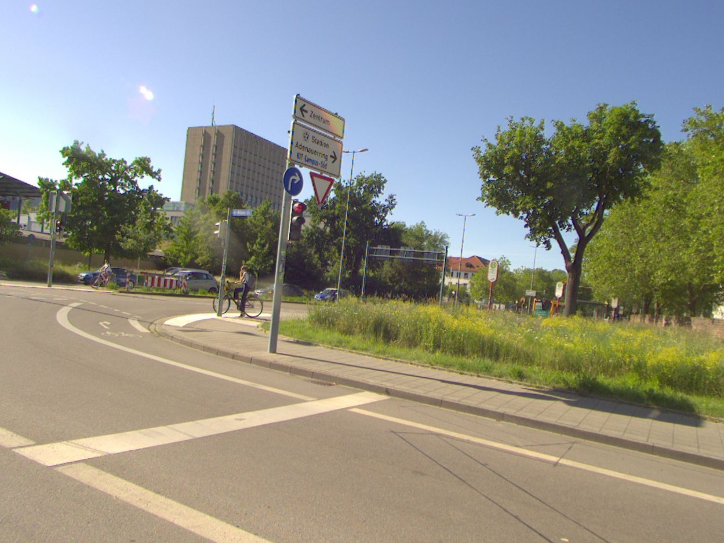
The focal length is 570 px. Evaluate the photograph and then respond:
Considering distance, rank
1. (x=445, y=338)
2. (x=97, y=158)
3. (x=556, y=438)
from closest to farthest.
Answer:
(x=556, y=438)
(x=445, y=338)
(x=97, y=158)

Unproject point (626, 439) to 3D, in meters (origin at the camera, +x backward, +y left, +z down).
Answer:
(-7.88, -3.60, 2.21)

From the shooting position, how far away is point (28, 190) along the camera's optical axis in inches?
2860

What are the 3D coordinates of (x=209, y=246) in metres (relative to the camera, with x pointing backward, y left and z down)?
(-67.03, 18.03, -2.86)

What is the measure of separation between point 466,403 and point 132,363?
559cm

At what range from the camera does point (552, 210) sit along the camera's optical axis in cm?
2531

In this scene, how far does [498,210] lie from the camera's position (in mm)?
27118

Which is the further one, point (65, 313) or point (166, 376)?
point (65, 313)

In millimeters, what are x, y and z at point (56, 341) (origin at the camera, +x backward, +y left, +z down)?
(-10678, 5864, 1297)

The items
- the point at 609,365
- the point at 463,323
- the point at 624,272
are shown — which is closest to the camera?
the point at 609,365

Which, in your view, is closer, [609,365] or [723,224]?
[609,365]

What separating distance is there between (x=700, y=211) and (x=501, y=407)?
32.2 meters

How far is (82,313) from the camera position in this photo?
1594 centimetres

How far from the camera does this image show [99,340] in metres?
11.6

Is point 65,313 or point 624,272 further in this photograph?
point 624,272

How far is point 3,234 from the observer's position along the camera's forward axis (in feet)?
153

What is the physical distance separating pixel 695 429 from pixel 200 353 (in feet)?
29.5

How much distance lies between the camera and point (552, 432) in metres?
8.30

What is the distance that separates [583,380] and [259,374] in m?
6.25

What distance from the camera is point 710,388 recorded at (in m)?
11.6

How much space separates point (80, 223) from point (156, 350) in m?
44.0

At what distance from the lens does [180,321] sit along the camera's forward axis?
16810 millimetres

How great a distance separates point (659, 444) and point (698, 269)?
42.7m
